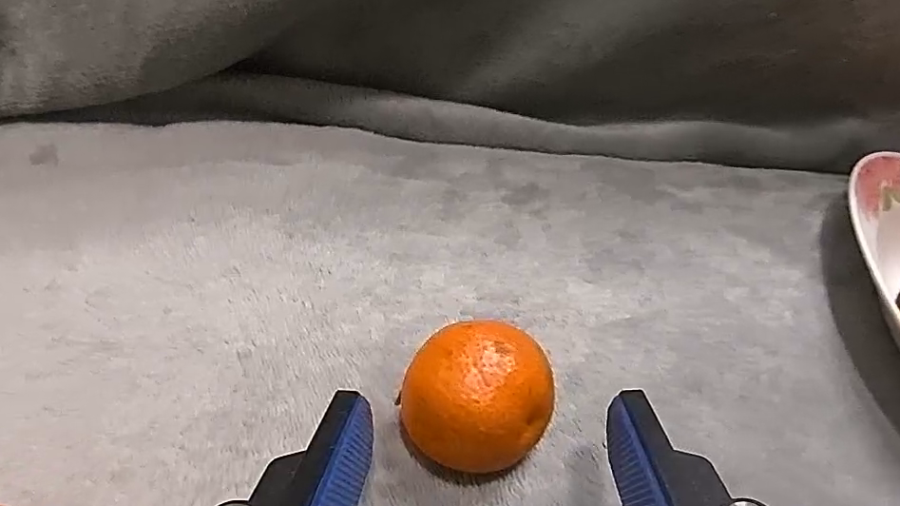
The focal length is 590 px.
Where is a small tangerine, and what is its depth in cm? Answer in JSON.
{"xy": [479, 395], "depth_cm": 12.0}
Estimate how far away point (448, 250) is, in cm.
18.3
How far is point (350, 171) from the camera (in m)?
0.197
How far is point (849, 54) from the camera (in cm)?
21.8
